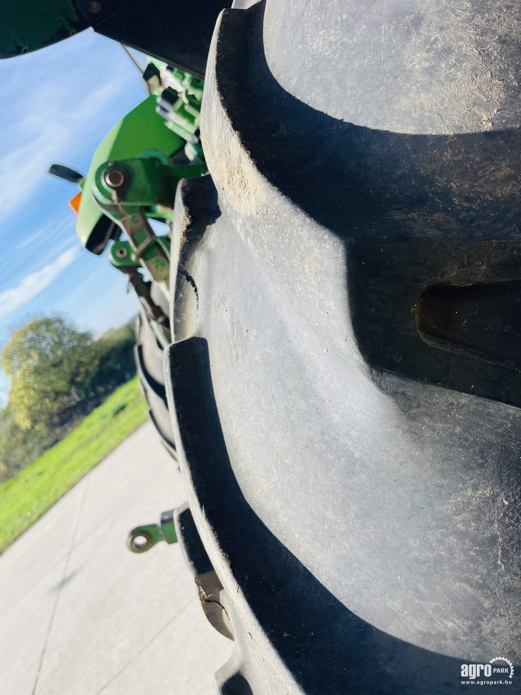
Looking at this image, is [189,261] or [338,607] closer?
[338,607]

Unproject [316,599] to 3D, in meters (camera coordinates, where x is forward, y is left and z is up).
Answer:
(0.98, -0.09, -0.40)

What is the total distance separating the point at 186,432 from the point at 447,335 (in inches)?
25.2

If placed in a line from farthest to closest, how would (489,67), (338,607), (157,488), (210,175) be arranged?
(157,488), (210,175), (338,607), (489,67)

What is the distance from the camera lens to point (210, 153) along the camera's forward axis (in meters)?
1.10

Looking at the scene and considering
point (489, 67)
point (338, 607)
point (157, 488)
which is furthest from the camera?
point (157, 488)

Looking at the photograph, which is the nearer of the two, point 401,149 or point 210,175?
point 401,149

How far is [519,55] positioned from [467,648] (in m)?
0.73

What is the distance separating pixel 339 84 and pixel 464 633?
77 cm

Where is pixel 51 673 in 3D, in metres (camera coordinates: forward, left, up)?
(3.38, 1.13, -1.77)

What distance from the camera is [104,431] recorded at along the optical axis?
12109mm

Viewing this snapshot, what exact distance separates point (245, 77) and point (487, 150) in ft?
1.66

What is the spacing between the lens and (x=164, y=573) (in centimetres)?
344

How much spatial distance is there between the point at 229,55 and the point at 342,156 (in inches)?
14.9

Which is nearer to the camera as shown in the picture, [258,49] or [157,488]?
[258,49]

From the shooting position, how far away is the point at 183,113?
1873mm

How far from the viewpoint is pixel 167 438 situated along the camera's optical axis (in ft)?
8.08

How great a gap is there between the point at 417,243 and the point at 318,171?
216 mm

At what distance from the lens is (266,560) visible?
1073 millimetres

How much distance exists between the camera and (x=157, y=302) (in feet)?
8.11

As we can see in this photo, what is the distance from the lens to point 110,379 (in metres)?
23.7

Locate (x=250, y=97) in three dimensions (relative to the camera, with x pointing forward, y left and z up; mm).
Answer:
(1045, 17, 419)

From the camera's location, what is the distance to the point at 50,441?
21.9 m
